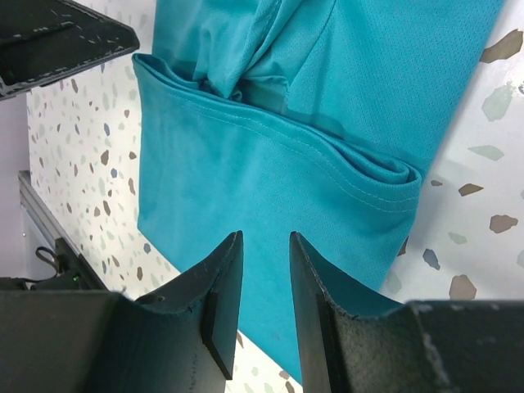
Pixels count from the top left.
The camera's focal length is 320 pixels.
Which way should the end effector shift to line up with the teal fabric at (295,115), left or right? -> From what I can see, right.
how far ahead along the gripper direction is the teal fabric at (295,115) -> About 0.082 m along the axis.
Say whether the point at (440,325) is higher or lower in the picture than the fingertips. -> In the picture, the point at (440,325) appears lower than the fingertips.
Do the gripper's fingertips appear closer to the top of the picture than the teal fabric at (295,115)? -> No.
